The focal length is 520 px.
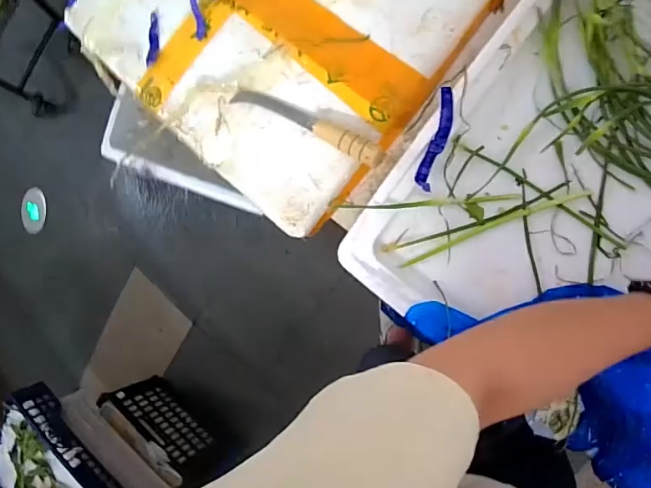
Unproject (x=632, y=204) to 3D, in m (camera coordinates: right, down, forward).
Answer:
(0.337, -0.041, 0.496)

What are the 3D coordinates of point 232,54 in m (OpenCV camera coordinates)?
(-0.124, -0.237, 0.618)

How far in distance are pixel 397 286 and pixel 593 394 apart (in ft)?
0.845

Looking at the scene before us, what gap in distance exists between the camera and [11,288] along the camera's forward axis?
1.977 metres

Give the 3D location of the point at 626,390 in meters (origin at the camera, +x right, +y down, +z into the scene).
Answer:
(0.337, 0.176, 0.500)

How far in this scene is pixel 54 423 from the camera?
112.9cm

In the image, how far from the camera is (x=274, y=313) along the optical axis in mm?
1534

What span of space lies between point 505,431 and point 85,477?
3.241 ft

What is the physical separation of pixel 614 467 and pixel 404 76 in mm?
515

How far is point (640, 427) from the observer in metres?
0.488

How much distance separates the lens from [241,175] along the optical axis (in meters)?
0.624

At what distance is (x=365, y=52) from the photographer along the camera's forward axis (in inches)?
22.00

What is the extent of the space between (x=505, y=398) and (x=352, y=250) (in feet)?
0.916

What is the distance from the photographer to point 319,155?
0.583 meters

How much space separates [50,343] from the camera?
1.893m

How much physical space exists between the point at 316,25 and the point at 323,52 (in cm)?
3.8

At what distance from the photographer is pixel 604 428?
49.1 centimetres
